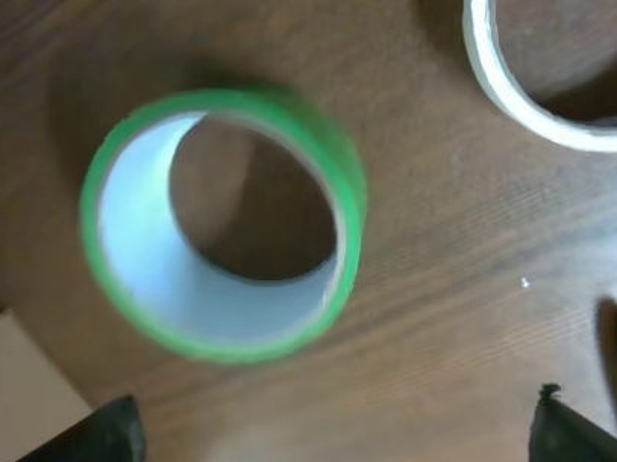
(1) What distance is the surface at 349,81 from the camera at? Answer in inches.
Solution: 7.2in
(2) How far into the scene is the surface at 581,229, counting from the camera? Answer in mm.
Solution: 185mm
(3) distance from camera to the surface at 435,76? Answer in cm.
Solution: 17.6cm
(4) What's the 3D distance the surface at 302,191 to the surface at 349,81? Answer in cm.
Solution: 4.7cm
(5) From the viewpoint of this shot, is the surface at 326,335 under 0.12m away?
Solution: no
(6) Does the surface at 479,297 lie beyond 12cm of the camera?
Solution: yes
